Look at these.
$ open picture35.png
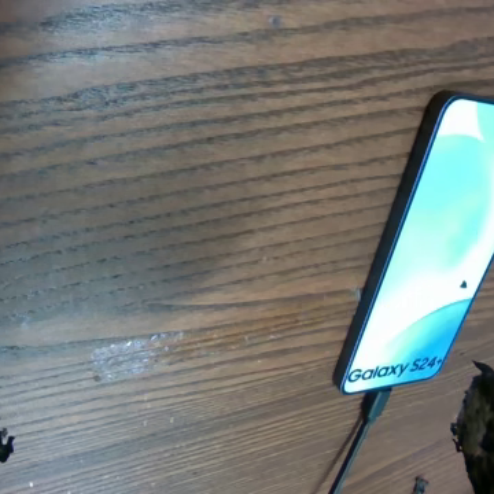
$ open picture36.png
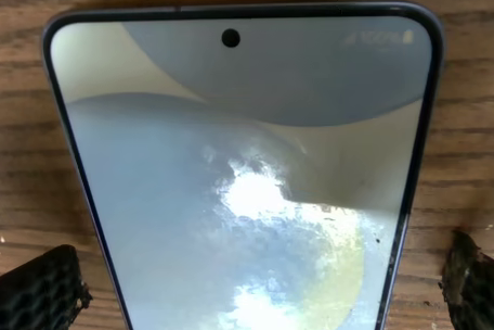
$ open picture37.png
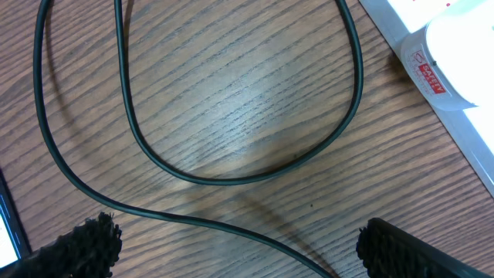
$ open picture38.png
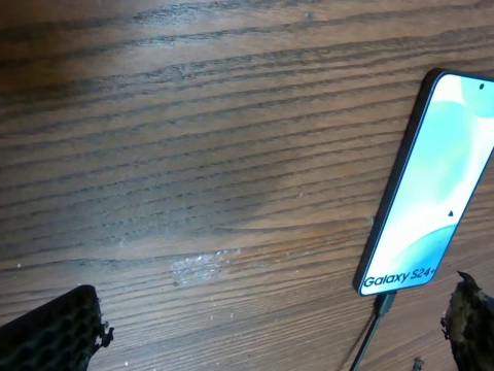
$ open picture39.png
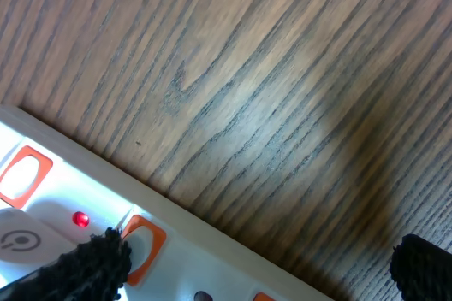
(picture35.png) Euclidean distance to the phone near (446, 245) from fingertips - 7 inches
